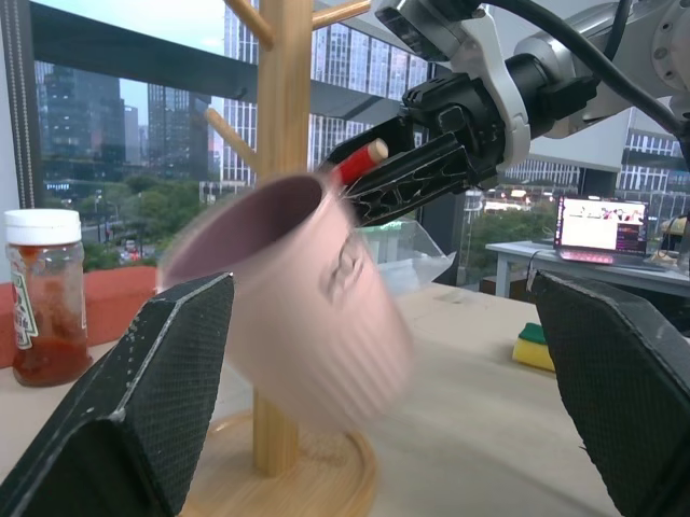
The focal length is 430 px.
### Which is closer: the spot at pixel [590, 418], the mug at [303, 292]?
The spot at pixel [590, 418].

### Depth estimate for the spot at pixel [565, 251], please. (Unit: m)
1.360 m.

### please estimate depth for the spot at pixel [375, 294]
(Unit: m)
0.178 m.

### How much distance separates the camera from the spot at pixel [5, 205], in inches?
24.8 in.

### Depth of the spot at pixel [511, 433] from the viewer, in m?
0.324 m.

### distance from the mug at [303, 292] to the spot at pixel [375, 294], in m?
0.038 m.

